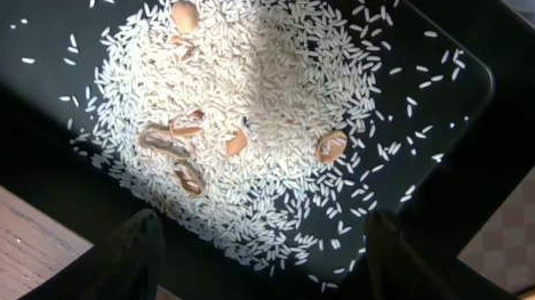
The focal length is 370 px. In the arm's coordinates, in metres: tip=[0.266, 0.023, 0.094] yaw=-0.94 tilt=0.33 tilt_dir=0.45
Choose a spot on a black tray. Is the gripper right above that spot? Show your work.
Black tray: at (478, 22)
Going straight down, the gripper lands at: (248, 139)
Offset right in the image ≈ 0.107 m
Offset up in the image ≈ 0.060 m
Image right, in the arm's axes = (cos(yaw), sin(yaw)) = (cos(-0.94), sin(-0.94)) = (0.590, -0.808)
Image up, in the arm's axes = (-sin(yaw), cos(yaw)) = (0.808, 0.590)
Move = offset right * image right + offset up * image up = 0.107 * (0.590, -0.808) + 0.060 * (0.808, 0.590) = (0.112, -0.051) m
New position = tip + move = (0.266, 0.023) + (0.112, -0.051) = (0.378, -0.028) m
Length of the move = sqrt(0.112^2 + (-0.051)^2) = 0.123 m
Lined up (within 0.02 m)? 0.123 >= 0.02, so no
